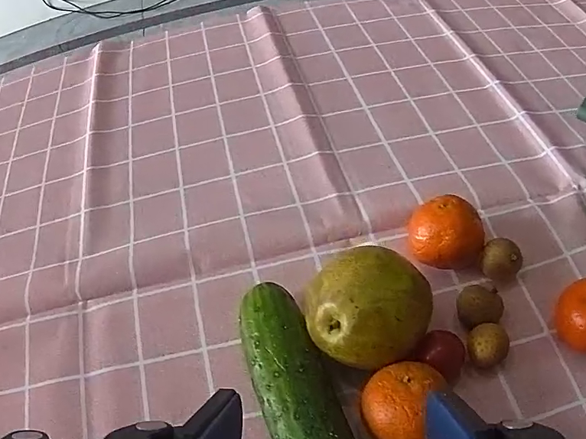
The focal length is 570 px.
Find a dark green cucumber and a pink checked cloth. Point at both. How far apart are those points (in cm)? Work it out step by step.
Dark green cucumber: at (310, 432), depth ~ 25.3 cm
Pink checked cloth: at (46, 246), depth ~ 37.4 cm
Difference across the image ~ 21.5 cm
Depth difference = 37.4 - 25.3 = 12.1 cm
Distance = sqrt(difference across the image**2 + depth difference**2) = sqrt(21.5**2 + 12.1**2) = 24.7 cm
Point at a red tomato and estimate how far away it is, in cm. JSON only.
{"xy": [441, 349], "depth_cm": 28.8}
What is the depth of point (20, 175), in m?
0.424
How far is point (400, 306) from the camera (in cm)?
27.1
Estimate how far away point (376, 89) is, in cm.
46.6
